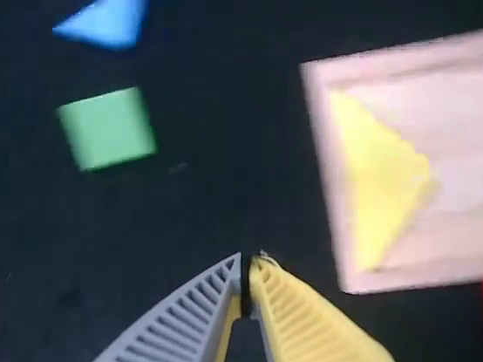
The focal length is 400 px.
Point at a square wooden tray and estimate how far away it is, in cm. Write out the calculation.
Location: (468, 98)
Edges: (423, 43), (466, 280)
Span in the image = √((466 − 423)² + (280 − 43)²) = 241 px
Real span ≈ 12.6 cm
Distance from the camera = focal length × real span / span in the image = 400 × 12.6 / 241 = 20.9 cm
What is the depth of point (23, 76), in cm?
21.3
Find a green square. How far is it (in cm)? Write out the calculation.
Location: (107, 130)
Edges: (69, 140), (147, 119)
Span in the image = √((147 − 69)² + (140 − 119)²) = 81 px
Real span ≈ 4.3 cm
Distance from the camera = focal length × real span / span in the image = 400 × 4.3 / 81 = 21.2 cm
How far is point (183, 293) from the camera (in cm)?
10.5
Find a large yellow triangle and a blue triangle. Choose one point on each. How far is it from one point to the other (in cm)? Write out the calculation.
Large yellow triangle: at (389, 176), depth ≈ 20.8 cm
Blue triangle: at (107, 23), depth ≈ 20.3 cm
Difference in the image plane ≈ 16.5 cm
Depth difference = 20.8 − 20.3 = 0.5 cm
Straight-line distance = √(difference in the image plane² + depth difference²) = √(16.5² + 0.5²) = 16.5 cm
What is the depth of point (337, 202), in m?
0.211
